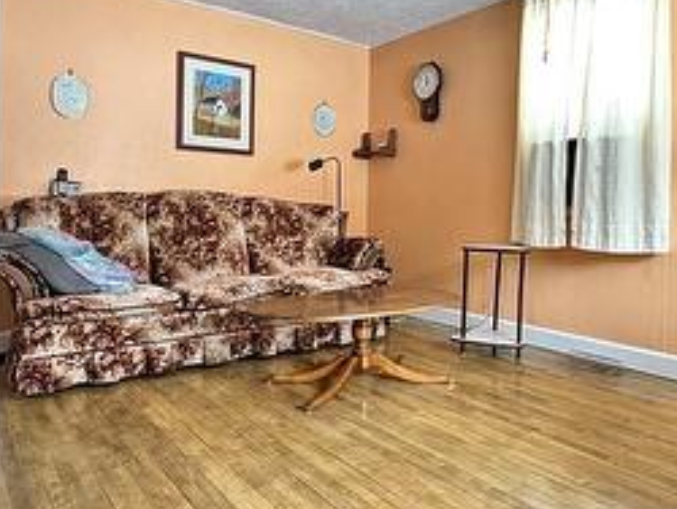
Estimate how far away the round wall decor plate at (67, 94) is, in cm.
352.1
